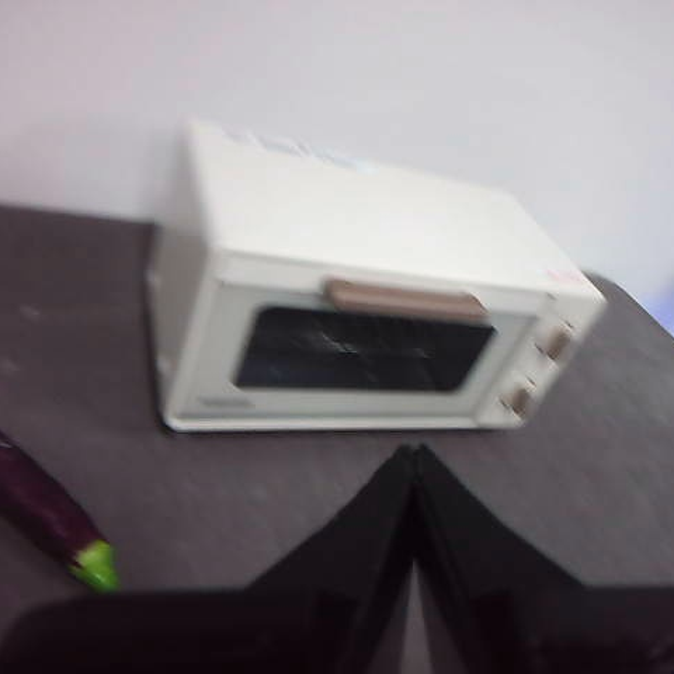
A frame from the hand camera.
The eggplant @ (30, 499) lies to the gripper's left.
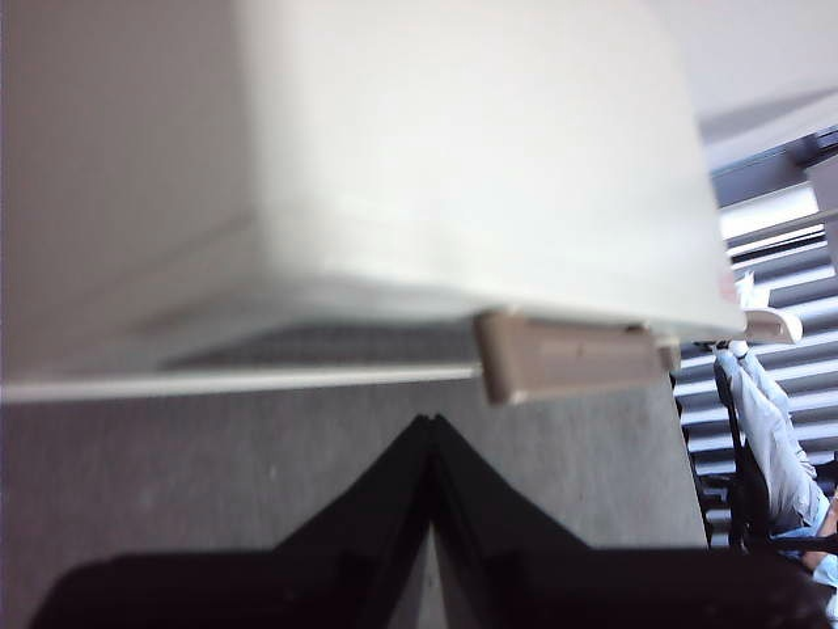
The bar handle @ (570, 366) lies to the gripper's right.
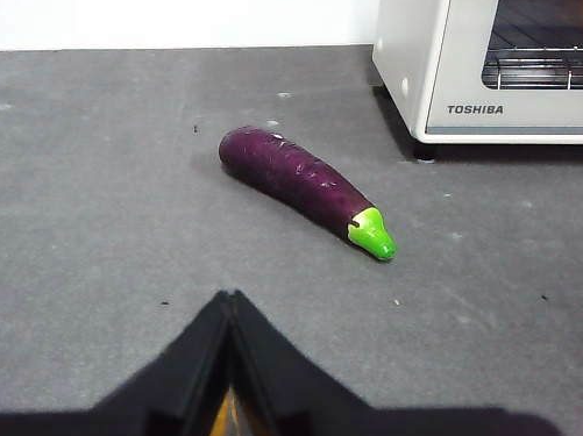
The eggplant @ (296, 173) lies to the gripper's right.
